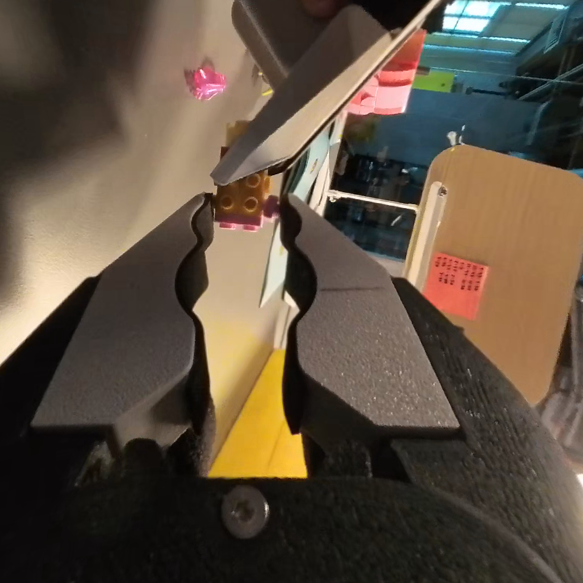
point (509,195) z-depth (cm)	57.6
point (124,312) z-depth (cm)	8.3
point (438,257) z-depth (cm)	57.7
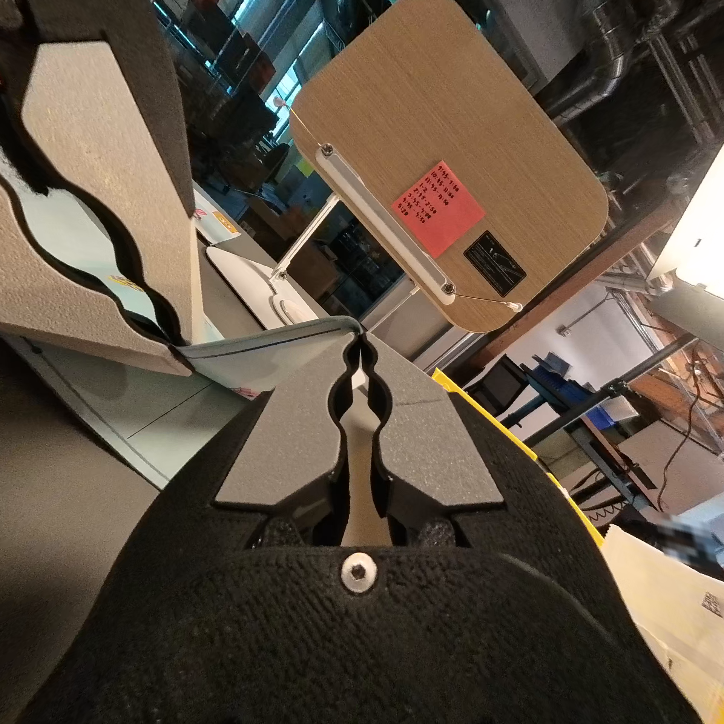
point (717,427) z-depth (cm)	496.1
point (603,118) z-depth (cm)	265.8
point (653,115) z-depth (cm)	243.3
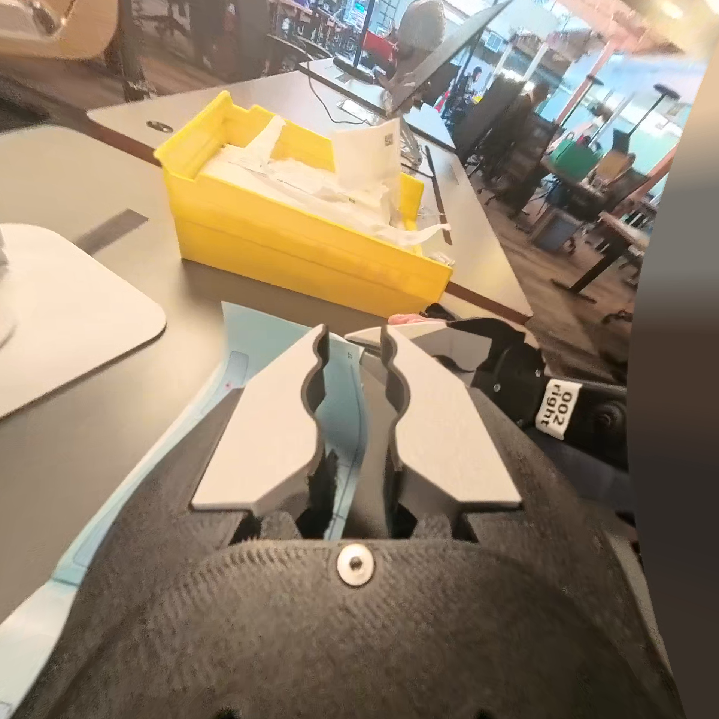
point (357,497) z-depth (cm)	22.9
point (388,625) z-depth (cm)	4.4
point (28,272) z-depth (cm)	23.7
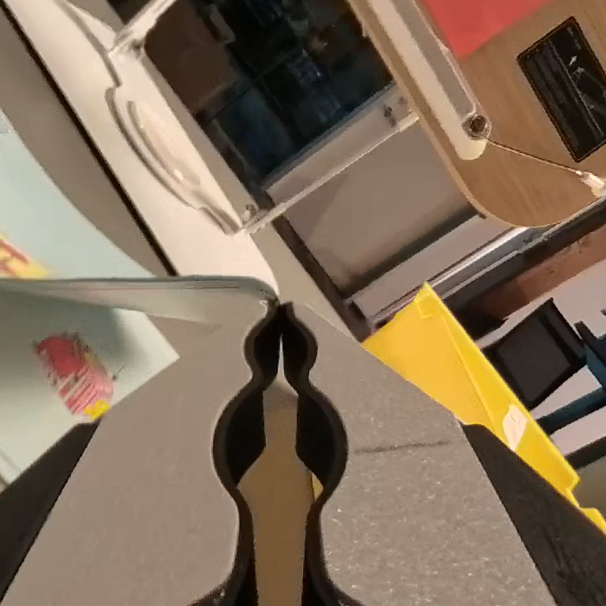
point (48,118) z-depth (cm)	30.3
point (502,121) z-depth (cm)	37.6
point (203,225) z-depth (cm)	40.5
